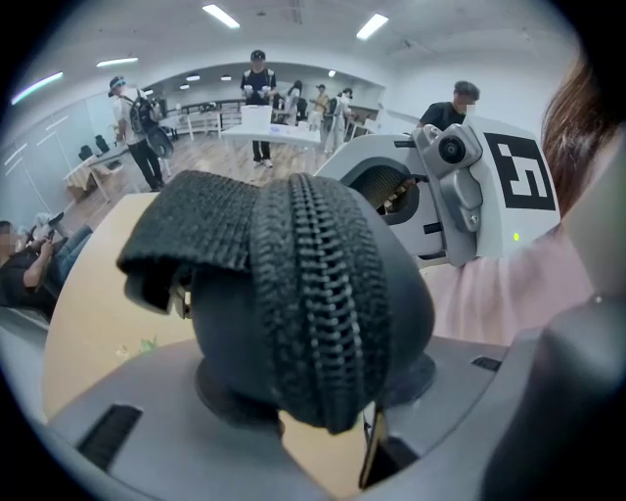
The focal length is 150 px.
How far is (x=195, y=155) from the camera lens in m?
2.15

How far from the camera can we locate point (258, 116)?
1.02 metres

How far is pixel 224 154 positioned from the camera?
2.29m

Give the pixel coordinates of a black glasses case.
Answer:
(292,293)

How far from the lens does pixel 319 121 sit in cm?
100.8

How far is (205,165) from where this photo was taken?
193.4cm
